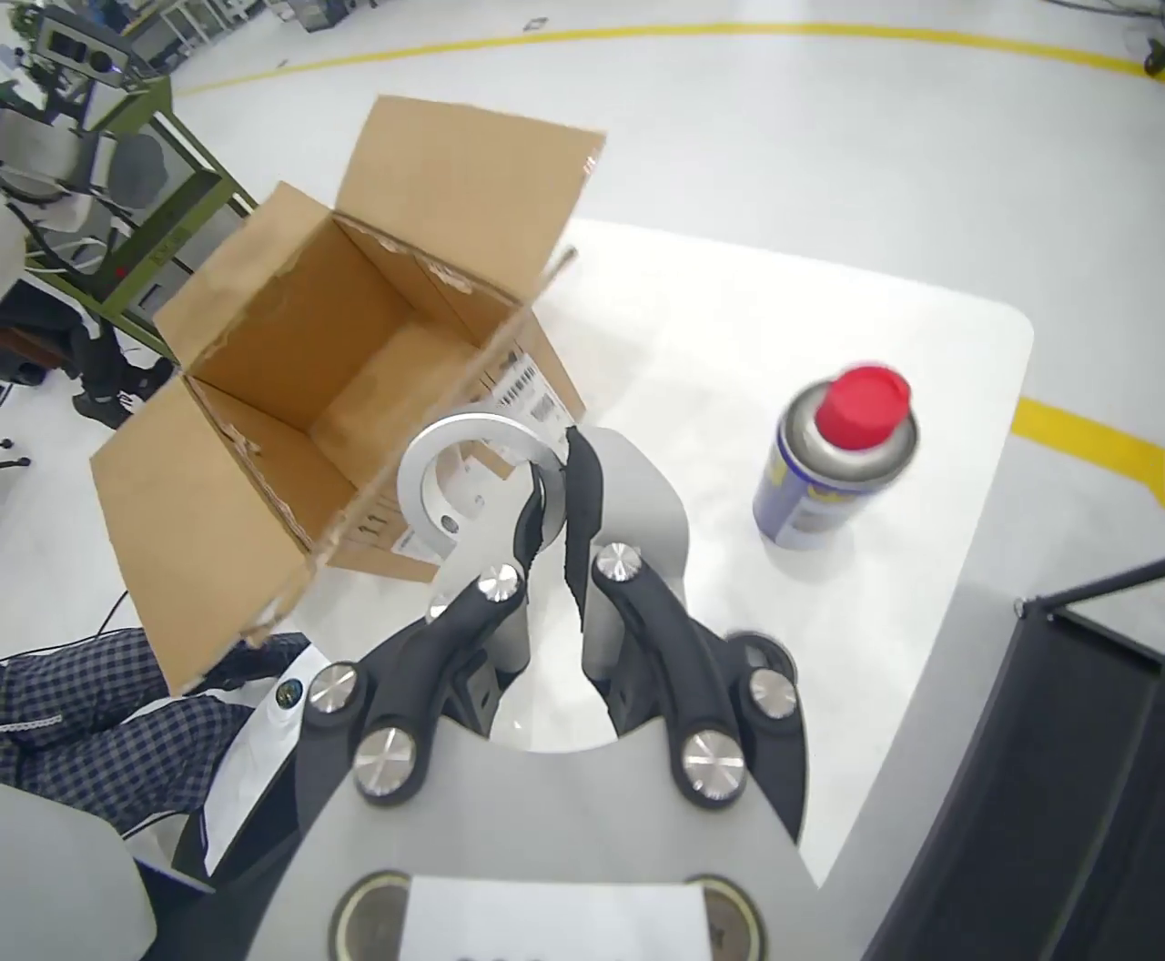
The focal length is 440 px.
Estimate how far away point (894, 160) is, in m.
1.271
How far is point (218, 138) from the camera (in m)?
2.843
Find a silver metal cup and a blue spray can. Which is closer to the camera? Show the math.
Silver metal cup: pixel (420, 463), depth ~ 12.4 cm
Blue spray can: pixel (838, 466), depth ~ 20.5 cm
Depths: 12.4 < 20.5
Answer: silver metal cup
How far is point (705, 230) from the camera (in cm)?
136.9
